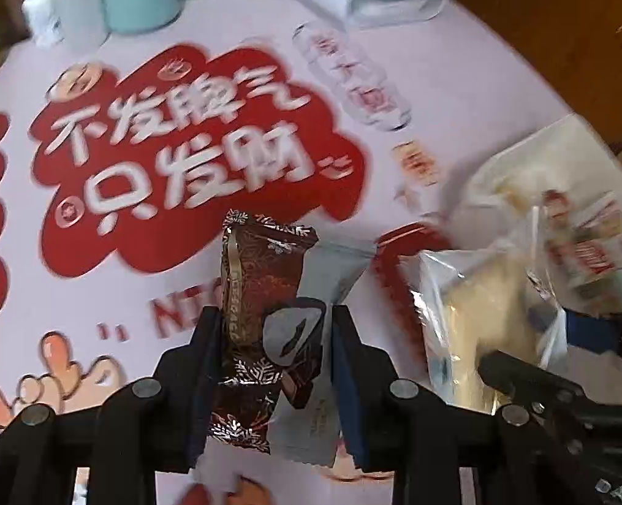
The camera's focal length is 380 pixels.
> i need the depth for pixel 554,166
41.3 centimeters, roughly.
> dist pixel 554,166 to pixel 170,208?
46.3 centimeters
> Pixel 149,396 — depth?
Its depth is about 7.2 centimeters.
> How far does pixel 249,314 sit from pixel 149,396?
Approximately 4.7 centimeters.
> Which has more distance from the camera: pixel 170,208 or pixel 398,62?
The more distant is pixel 398,62.
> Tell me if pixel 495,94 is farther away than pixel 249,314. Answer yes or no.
Yes
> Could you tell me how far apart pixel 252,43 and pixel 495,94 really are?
It's about 36.6 centimeters.
